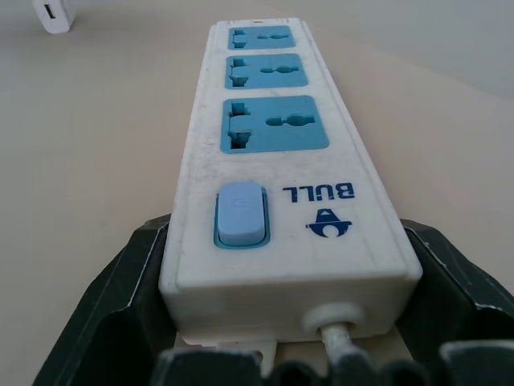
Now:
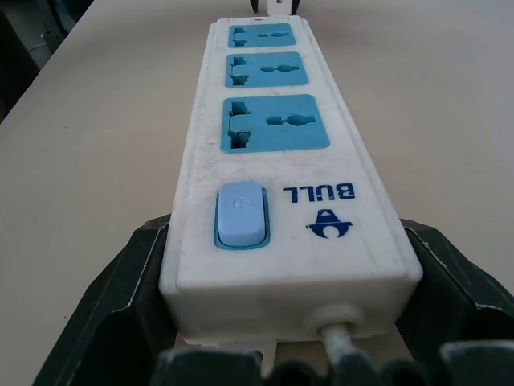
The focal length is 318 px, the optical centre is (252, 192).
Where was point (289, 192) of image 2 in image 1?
moved
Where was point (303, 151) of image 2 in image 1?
moved
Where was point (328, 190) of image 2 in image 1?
moved
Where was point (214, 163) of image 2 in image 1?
moved
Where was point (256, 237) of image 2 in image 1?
moved
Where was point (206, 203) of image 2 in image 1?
moved
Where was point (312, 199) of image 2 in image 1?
moved
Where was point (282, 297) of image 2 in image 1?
moved
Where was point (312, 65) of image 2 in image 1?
moved
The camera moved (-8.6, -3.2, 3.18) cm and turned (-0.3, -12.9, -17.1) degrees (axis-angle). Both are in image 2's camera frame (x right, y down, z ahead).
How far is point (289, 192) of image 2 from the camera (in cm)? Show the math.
In image 1: it moved, so can't triangulate
Estimated depth ≈ 7.8 cm
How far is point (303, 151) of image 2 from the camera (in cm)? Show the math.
In image 1: it moved, so can't triangulate
Estimated depth ≈ 8.9 cm
